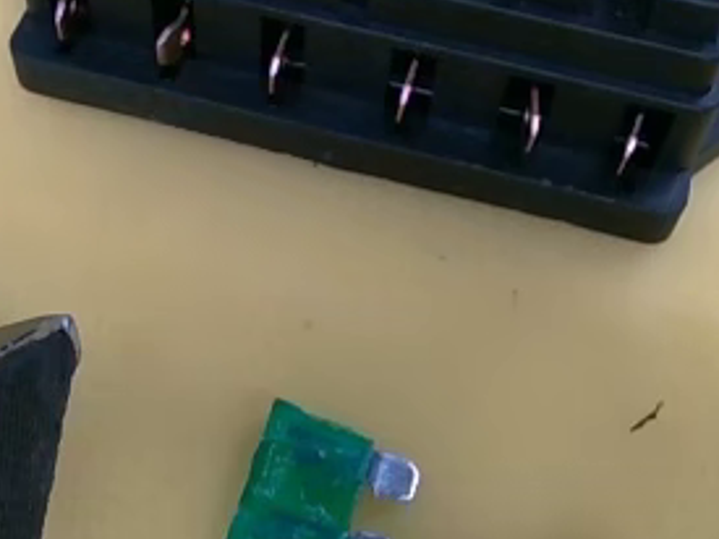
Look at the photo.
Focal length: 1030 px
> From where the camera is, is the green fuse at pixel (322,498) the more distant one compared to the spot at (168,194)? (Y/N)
N
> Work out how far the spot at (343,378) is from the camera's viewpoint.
12.6 centimetres
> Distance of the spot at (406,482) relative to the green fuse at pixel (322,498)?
1.0 centimetres
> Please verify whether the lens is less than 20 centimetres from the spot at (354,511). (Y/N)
Y
